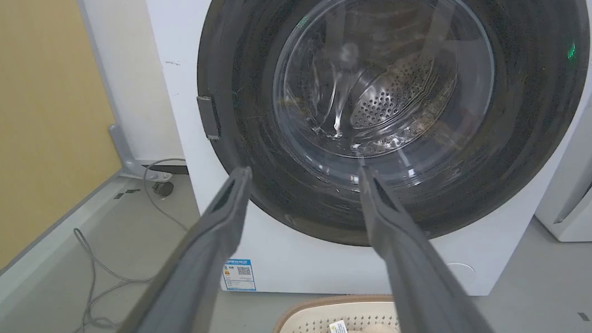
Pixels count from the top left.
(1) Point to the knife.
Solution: This photo doesn't show any knife.
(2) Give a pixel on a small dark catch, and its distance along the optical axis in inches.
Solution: [209, 116], 14.2 inches
